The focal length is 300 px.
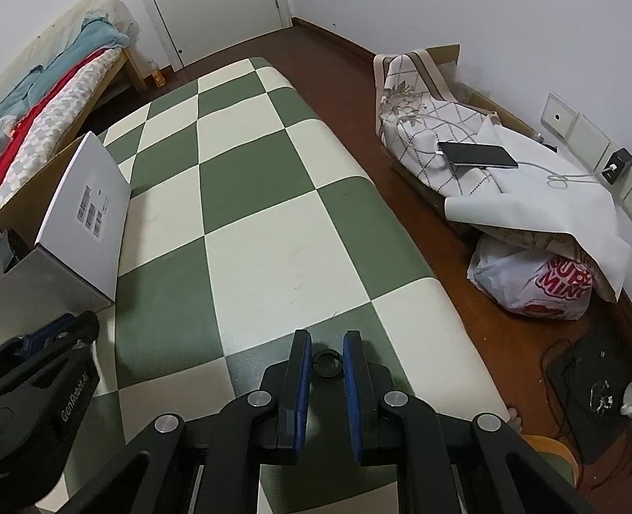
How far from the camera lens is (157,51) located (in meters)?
1.566

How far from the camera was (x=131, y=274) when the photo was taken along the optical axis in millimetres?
179

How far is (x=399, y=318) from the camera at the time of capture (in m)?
0.133

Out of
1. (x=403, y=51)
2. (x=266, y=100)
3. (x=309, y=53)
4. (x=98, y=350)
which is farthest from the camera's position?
(x=309, y=53)

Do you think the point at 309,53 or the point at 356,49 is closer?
the point at 356,49

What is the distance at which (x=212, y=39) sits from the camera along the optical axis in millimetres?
1678

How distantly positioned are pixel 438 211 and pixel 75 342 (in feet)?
2.174

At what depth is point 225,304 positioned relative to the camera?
153 millimetres

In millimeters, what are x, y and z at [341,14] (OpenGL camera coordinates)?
(110, 1186, -1130)

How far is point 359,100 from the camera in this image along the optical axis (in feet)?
3.373

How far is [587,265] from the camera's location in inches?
12.83

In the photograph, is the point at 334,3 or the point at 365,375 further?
the point at 334,3

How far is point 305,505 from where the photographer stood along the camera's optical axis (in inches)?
3.74

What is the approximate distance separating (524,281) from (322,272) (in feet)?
1.509

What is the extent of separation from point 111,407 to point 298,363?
13.2 cm

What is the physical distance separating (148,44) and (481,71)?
6.853 ft

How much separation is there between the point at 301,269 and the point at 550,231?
1.260ft

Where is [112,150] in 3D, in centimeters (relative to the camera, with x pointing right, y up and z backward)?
(-25.0, 13.1, -29.4)

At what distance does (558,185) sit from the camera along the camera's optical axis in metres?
0.387

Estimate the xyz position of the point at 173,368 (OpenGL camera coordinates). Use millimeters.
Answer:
(-75, -57, -139)

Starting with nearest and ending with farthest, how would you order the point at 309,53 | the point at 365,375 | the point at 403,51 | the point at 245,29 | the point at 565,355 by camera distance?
the point at 365,375
the point at 565,355
the point at 403,51
the point at 309,53
the point at 245,29

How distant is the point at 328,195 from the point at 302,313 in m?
0.074

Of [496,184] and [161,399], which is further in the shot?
[496,184]
